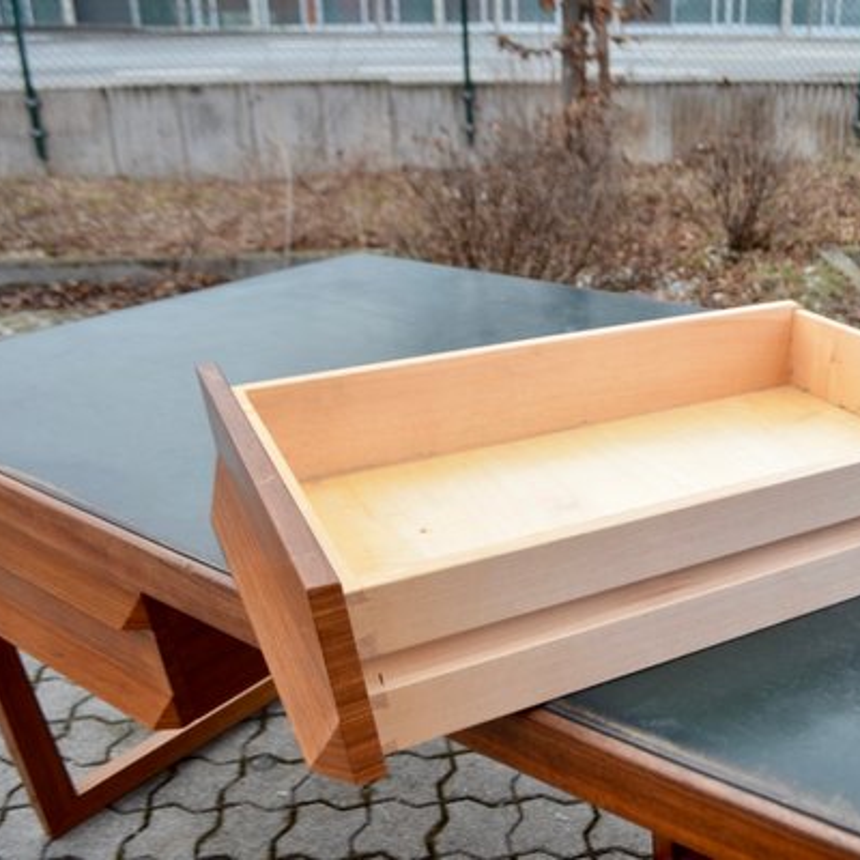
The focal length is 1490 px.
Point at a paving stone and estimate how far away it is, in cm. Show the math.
Pixel: (196, 785)
Opposite edges: (151, 798), (239, 772)
Size in pixels = √((239 - 151)² + (798 - 772)²) = 92 px
Real size ≈ 11.2 cm
Distance = focal length × real size / size in pixels = 1490 × 11.2 / 92 = 181.4 cm
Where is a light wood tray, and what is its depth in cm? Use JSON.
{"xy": [594, 510], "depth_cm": 112.0}
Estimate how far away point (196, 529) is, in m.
1.14
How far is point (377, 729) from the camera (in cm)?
87.3
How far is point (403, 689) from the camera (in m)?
0.88
